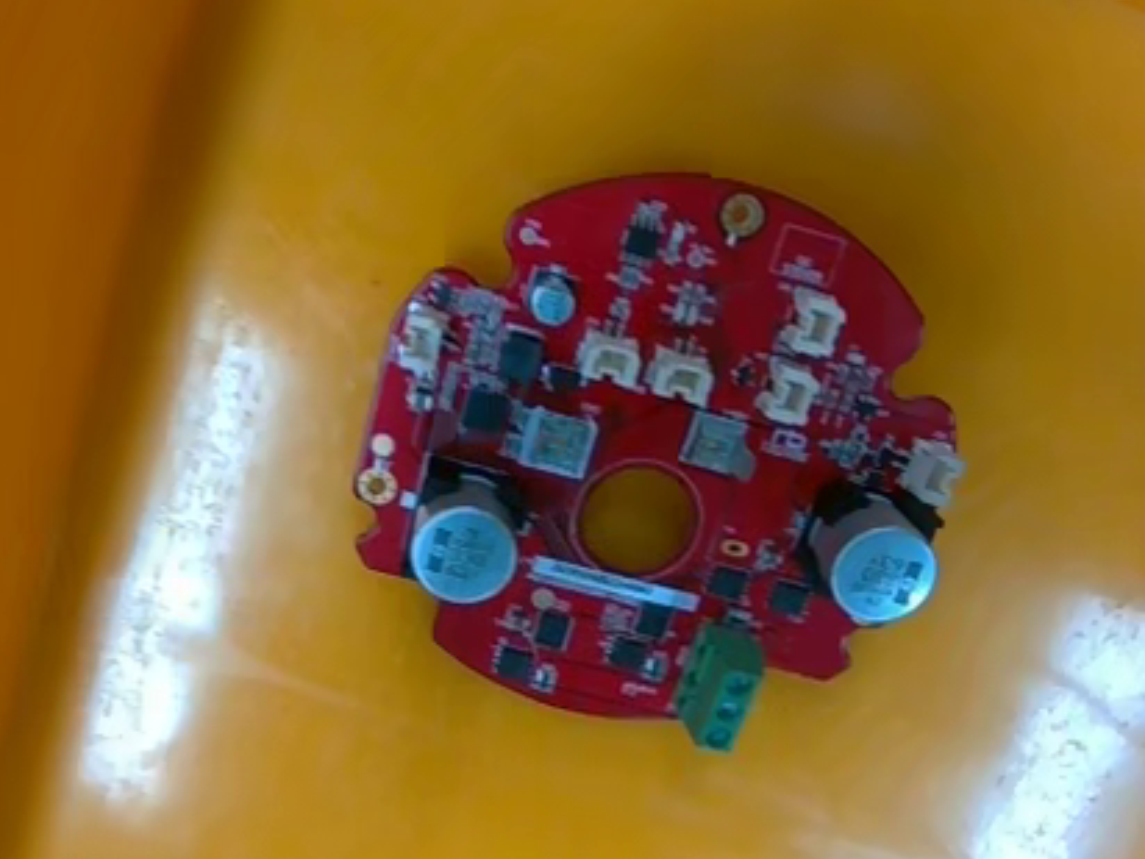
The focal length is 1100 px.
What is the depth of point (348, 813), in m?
0.196
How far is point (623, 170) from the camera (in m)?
0.171
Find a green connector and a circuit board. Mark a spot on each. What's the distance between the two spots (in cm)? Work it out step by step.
Green connector: pixel (718, 685), depth ≈ 17.2 cm
Circuit board: pixel (765, 357), depth ≈ 16.5 cm
Gap across the image ≈ 5.1 cm
Depth gap = 17.2 - 16.5 = 0.7 cm
Distance = √(gap across the image² + depth gap²) = √(5.1² + 0.7²) = 5.1 cm
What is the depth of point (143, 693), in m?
0.191
